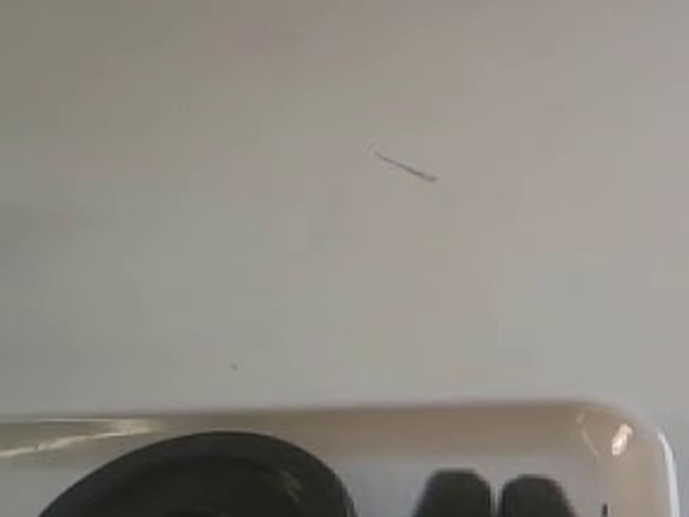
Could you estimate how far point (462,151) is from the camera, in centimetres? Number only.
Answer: 50.5
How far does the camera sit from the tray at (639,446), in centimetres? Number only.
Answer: 34.4
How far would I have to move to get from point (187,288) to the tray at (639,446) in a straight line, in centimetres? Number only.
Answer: 19.0
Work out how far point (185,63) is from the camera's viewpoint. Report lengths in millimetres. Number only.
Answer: 629
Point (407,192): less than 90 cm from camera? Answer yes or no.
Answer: yes
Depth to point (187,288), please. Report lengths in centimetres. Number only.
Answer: 45.7
